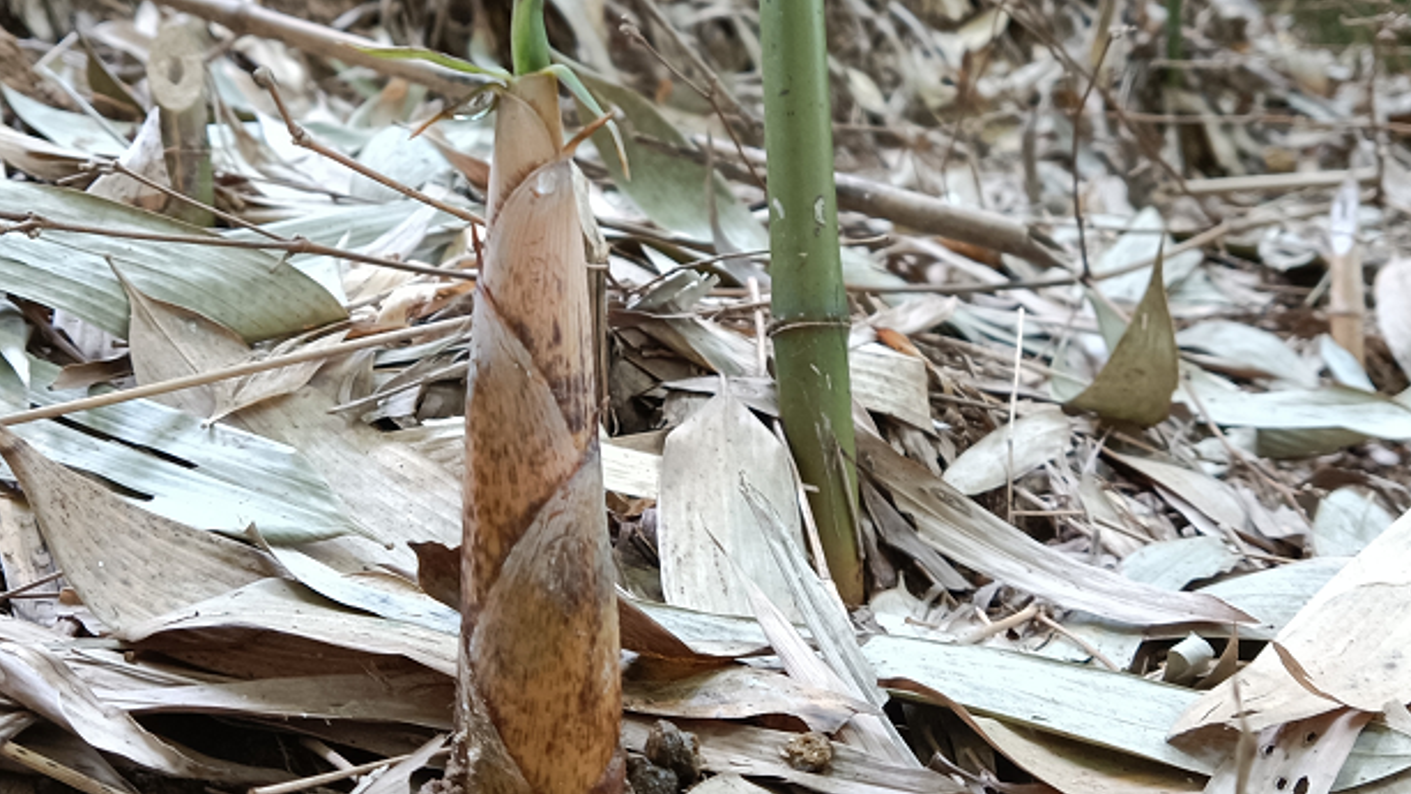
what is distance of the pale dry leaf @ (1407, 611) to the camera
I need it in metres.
0.540 metres
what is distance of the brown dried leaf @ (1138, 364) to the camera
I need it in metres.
0.727 metres
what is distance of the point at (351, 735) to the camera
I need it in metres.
0.476 metres
